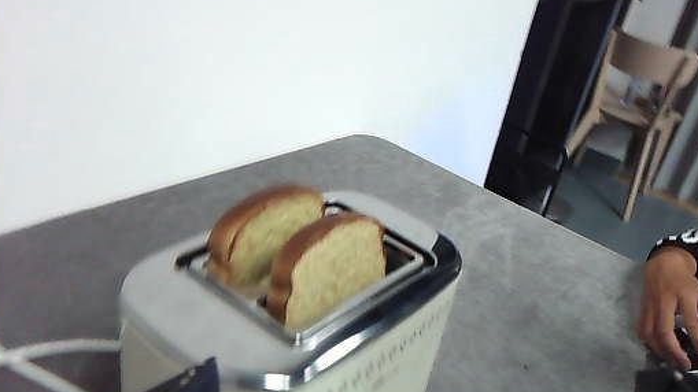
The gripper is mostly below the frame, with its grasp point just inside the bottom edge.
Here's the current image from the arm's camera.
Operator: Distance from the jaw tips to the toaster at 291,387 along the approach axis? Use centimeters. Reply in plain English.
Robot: The forward distance from the fingertips along the approach axis to the toaster at 291,387 is 20.0 centimeters.
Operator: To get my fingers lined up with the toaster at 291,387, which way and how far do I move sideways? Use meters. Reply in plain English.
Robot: For the fingers to line up with the toaster at 291,387, the hand should shift 0.082 meters to the left.
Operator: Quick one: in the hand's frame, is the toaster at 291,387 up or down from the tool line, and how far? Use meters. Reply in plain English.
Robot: The up/down move of the end effector in its own frame that lines it up with the toaster at 291,387 is 0.131 meters down.
